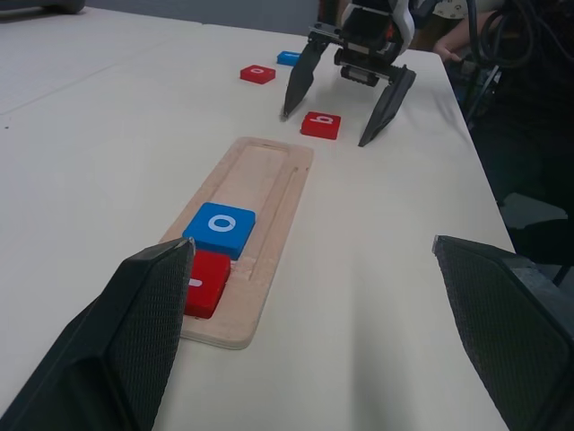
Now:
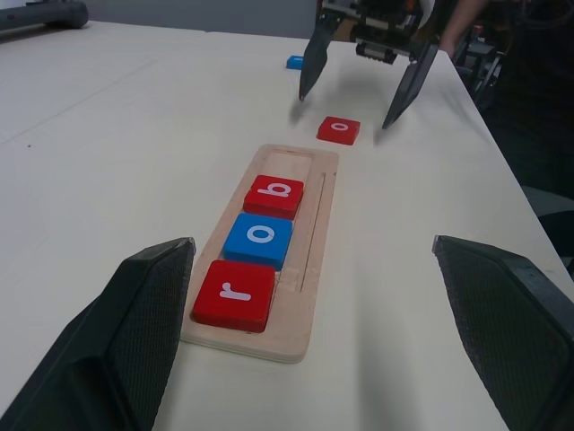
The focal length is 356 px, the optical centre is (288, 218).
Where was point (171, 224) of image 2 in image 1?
[138, 210]
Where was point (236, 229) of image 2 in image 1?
[198, 217]
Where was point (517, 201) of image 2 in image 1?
[487, 204]
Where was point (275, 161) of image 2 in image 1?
[250, 153]
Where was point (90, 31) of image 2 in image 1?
[85, 18]
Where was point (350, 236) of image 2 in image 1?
[313, 230]
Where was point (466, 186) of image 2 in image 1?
[438, 187]
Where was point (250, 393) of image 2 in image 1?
[190, 376]
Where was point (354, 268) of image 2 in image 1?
[312, 261]
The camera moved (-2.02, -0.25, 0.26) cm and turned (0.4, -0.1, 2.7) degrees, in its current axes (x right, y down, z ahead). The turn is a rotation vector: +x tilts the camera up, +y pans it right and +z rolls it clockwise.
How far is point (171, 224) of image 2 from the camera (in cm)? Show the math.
Same point in image 1: (138, 210)
Lens distortion: small
Corrected for the turn = (138, 210) rotated by (-0.4, 0.1, -2.7) degrees = (139, 220)
Disparity in x = 139 - 171 = -32 px
Pixels from centre = 139 - 288 = -149 px
Depth = (focal length * move right - pixels from centre * move ahead) / disparity = (356 * (-2.02) - (-149) * 0.26) / (-32) = (-719.12 - (-38.74)) / (-32) = -680.38 / (-32) = 21.3 cm
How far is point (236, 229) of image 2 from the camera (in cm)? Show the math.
Same point in image 1: (198, 217)
Lens distortion: small
Corrected for the turn = (198, 217) rotated by (-0.4, 0.1, -2.7) degrees = (199, 224)
Disparity in x = 199 - 236 = -37 px
Pixels from centre = 199 - 288 = -89 px
Depth = (focal length * move right - pixels from centre * move ahead) / disparity = (356 * (-2.02) - (-89) * 0.26) / (-37) = (-719.12 - (-23.14)) / (-37) = -695.98 / (-37) = 18.8 cm
